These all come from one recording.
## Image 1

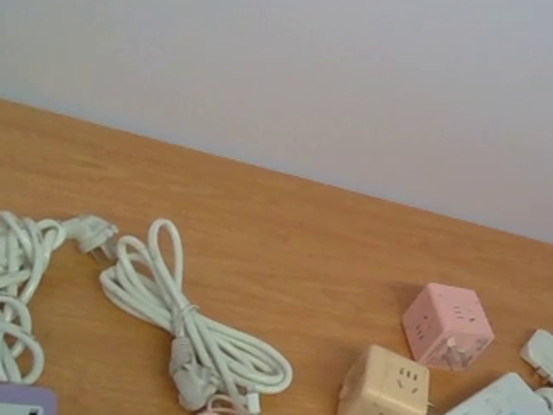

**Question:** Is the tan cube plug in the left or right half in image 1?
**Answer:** right

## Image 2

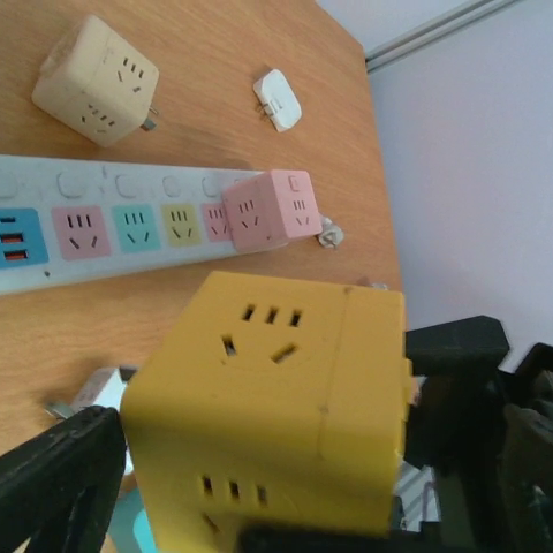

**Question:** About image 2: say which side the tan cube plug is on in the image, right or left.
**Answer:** left

